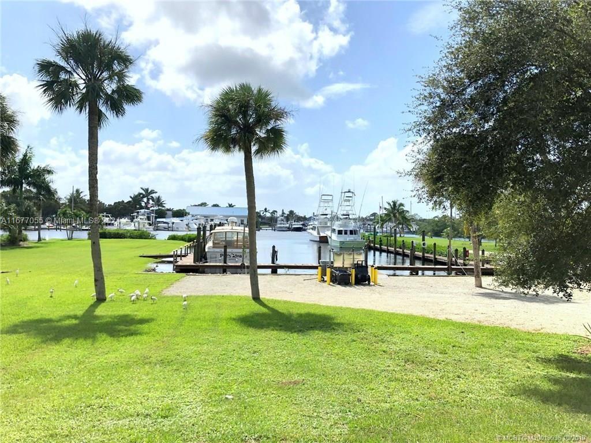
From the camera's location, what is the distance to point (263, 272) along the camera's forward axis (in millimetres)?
28906

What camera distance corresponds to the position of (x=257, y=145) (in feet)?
43.6

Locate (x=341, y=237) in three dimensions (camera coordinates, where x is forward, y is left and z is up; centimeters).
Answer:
(5059, -542, -194)

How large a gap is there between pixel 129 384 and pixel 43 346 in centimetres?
278

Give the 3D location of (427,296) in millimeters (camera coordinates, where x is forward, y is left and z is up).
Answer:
(16094, -4978, -2809)

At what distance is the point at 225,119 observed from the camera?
12766 millimetres

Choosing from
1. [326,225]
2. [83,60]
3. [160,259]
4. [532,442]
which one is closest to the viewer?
[532,442]

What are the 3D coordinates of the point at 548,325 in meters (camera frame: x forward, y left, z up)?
(10.55, -6.23, -2.55)

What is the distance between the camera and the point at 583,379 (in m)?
6.01

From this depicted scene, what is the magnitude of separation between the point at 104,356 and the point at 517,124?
6.97 metres

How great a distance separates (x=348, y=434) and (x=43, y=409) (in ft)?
10.4

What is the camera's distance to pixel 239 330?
8844mm

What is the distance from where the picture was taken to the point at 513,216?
6.90m

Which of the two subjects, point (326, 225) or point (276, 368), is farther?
point (326, 225)

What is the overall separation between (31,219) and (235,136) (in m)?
40.7

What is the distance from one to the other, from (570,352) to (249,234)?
881cm

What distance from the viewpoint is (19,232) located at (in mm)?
42000

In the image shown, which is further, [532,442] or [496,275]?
[496,275]

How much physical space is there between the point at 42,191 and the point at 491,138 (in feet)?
165

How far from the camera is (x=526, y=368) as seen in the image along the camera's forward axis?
656cm

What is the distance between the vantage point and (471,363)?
669cm

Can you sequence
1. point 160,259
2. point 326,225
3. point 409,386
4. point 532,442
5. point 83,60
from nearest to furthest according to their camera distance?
point 532,442
point 409,386
point 83,60
point 160,259
point 326,225

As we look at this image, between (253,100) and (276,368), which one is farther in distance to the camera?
(253,100)
